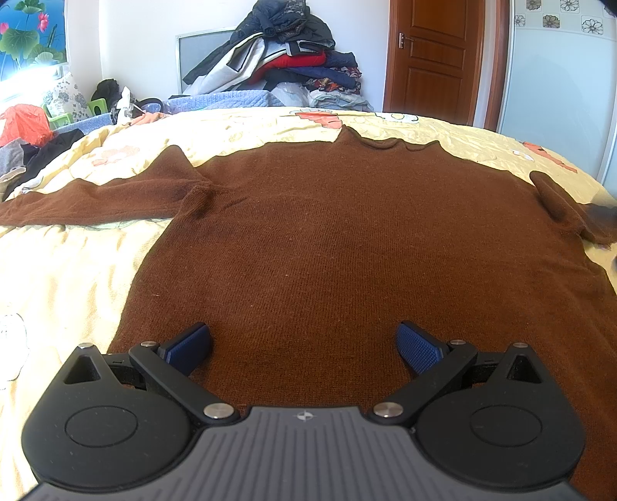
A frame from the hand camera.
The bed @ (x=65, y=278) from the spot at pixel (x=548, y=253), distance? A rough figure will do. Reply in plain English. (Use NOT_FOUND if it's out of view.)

The segment joining the bed @ (x=65, y=278) and the spot at pixel (x=548, y=253) has a length of 41 centimetres.

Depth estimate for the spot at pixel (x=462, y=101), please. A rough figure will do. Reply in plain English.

Along the camera's viewing axis, the spot at pixel (x=462, y=101) is 203 centimetres out.

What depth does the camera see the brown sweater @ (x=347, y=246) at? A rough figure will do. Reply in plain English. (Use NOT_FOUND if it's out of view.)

The brown sweater @ (x=347, y=246) is at a depth of 18 centimetres.

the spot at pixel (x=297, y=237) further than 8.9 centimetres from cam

yes

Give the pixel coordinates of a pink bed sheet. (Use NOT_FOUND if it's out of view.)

NOT_FOUND

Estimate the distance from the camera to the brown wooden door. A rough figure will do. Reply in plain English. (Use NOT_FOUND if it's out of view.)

Judging by eye, the brown wooden door is 182 centimetres from the camera.

